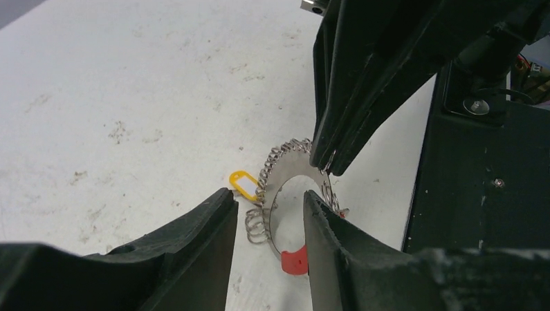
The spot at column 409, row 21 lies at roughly 114 mm from the camera.
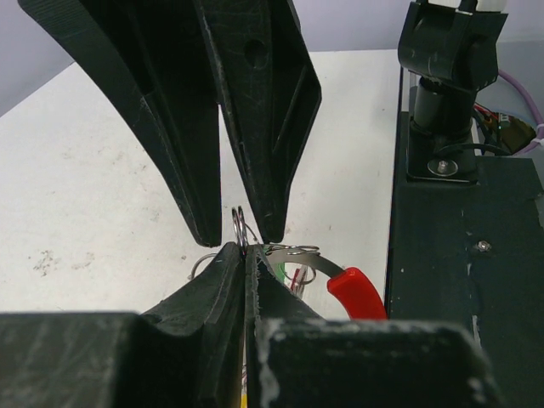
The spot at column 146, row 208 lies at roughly 428 mm from the camera.
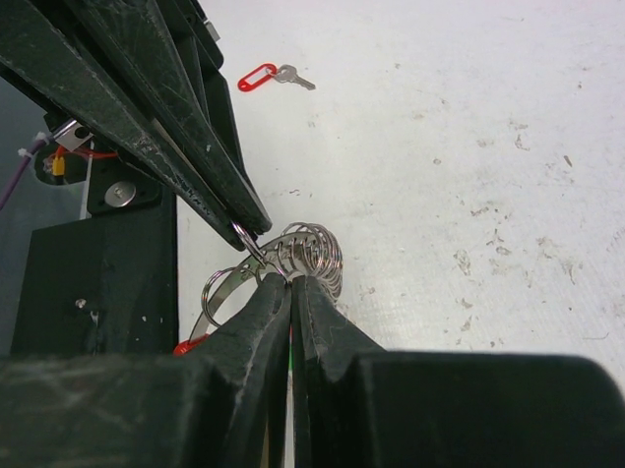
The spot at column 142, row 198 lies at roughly 389 mm from the camera.
